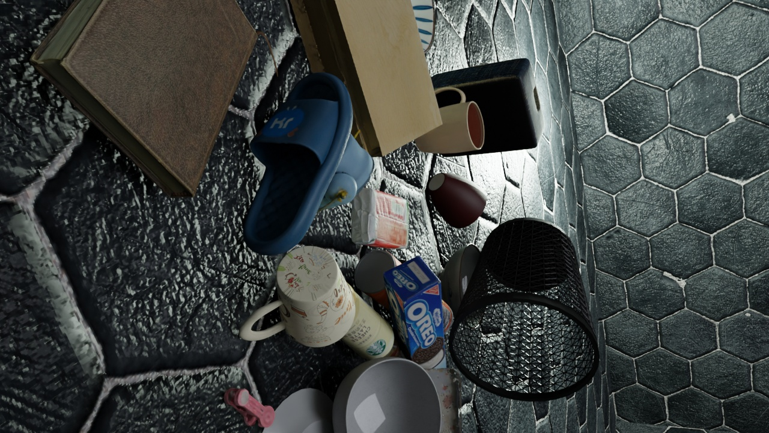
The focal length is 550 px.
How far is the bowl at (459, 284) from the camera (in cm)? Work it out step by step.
Edge pixels: (467, 245), (442, 304)
Actual size ≈ 11.6 cm
Size in the image = √((467 − 442)² + (304 − 245)²) = 64 px
Depth = focal length × actual size ÷ size in the image = 550 × 11.6 ÷ 64 = 99.7 cm
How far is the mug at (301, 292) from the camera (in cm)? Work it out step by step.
Edge pixels: (244, 323), (353, 322)
Actual size ≈ 11.0 cm
Size in the image = √((353 − 244)² + (323 − 322)²) = 109 px
Depth = focal length × actual size ÷ size in the image = 550 × 11.0 ÷ 109 = 55.5 cm
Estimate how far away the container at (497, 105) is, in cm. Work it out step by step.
Edge pixels: (439, 107), (537, 90)
Actual size ≈ 17.7 cm
Size in the image = √((537 − 439)² + (107 − 90)²) = 99 px
Depth = focal length × actual size ÷ size in the image = 550 × 17.7 ÷ 99 = 98.3 cm
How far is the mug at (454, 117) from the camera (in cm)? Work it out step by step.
Edge pixels: (414, 140), (484, 140)
Actual size ≈ 11.9 cm
Size in the image = 484 − 414 = 70 px
Depth = focal length × actual size ÷ size in the image = 550 × 11.9 ÷ 70 = 93.5 cm
